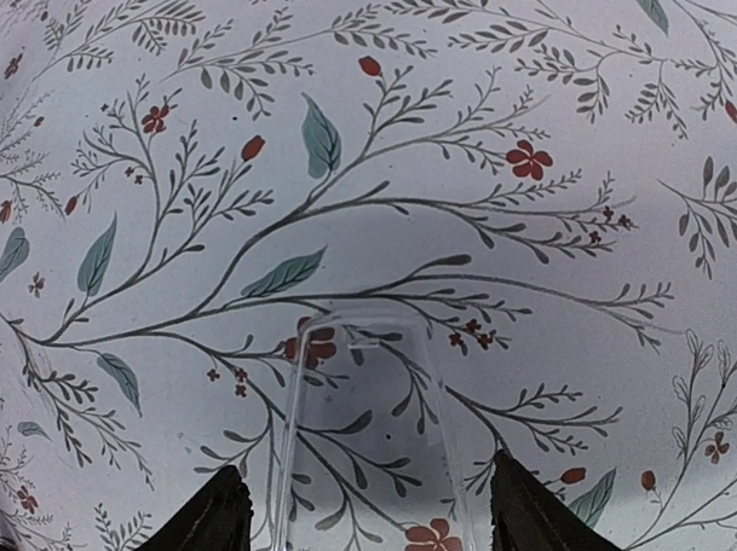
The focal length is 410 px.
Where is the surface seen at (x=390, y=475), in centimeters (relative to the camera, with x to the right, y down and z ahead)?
(0.7, 6.1, 11.6)

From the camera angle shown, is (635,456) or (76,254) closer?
(635,456)

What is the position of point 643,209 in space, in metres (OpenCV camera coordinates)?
(0.094, -0.022, 0.118)

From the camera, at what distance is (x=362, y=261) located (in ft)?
0.410

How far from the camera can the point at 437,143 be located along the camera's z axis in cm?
12.7

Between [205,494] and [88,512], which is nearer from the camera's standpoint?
[205,494]

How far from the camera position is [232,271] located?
128 millimetres

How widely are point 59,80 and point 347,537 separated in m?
0.237

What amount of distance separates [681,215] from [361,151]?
11.6cm

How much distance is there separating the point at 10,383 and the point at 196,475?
105mm

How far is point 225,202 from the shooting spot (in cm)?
13.1

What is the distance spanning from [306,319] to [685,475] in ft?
0.478

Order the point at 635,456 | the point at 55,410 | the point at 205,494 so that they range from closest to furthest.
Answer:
the point at 205,494
the point at 635,456
the point at 55,410

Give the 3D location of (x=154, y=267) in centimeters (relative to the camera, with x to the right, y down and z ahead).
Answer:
(-7.5, -0.3, 13.1)

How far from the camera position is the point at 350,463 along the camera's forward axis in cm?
11.7

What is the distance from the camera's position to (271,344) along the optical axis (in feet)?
0.407

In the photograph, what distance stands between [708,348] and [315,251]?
142 millimetres

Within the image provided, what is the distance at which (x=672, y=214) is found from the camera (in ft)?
0.384

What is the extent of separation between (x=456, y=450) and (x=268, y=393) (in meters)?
0.060

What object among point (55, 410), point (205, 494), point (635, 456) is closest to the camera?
point (205, 494)

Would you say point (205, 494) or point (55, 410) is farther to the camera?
point (55, 410)

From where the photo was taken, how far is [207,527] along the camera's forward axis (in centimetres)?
6.8

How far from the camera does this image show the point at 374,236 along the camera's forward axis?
0.411 feet
